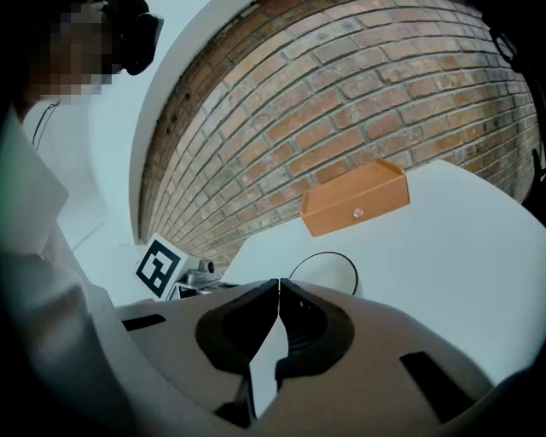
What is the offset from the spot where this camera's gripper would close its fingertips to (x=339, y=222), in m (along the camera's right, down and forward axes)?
(0.146, -0.042, 0.171)

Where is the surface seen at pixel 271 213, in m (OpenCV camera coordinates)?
(-0.023, -0.014, 0.497)

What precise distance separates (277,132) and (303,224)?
289 mm

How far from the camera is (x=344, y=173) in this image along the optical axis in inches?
13.48

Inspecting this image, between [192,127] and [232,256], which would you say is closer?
[192,127]

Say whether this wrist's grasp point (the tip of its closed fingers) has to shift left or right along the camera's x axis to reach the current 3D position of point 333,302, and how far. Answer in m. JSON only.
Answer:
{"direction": "right", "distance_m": 0.041}

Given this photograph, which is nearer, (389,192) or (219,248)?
(389,192)

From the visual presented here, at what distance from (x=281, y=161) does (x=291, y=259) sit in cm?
28.5

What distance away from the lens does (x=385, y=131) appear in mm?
243

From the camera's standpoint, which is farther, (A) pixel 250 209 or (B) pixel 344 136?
(A) pixel 250 209

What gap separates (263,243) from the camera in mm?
464

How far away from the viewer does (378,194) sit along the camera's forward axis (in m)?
0.22

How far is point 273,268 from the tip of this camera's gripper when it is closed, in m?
0.23

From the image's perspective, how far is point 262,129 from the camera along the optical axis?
0.34 metres

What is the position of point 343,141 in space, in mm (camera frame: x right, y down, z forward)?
(176, -205, 296)

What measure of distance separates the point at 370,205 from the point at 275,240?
0.993 ft

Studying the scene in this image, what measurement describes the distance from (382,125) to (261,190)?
0.42m

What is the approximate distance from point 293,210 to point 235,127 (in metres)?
0.34

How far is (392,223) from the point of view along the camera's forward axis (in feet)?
0.67

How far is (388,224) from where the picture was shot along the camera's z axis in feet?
0.69

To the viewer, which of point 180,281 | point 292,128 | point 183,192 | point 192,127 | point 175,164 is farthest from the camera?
point 183,192

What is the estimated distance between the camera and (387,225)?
208mm

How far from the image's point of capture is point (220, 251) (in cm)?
77.5

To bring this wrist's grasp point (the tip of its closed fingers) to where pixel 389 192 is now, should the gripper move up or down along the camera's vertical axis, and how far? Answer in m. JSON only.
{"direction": "up", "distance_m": 0.103}

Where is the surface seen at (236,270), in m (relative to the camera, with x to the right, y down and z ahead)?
(-0.143, 0.183, 0.421)

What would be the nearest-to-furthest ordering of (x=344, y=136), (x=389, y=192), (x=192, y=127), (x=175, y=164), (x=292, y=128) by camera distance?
(x=389, y=192) < (x=344, y=136) < (x=292, y=128) < (x=192, y=127) < (x=175, y=164)

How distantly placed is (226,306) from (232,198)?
49.4 cm
